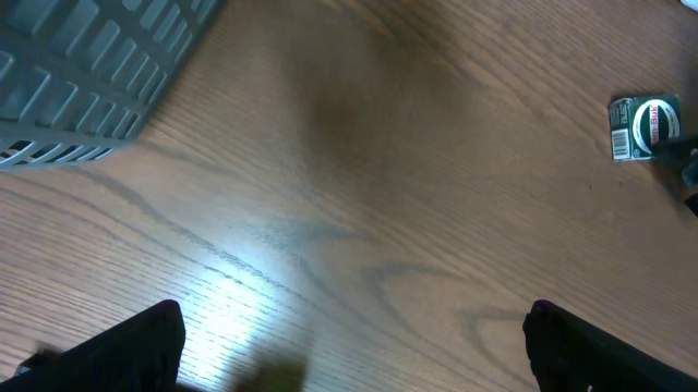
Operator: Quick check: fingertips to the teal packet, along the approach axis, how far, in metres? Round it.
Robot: ~0.29 metres
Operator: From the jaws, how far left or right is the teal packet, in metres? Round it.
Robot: Right 0.30 metres
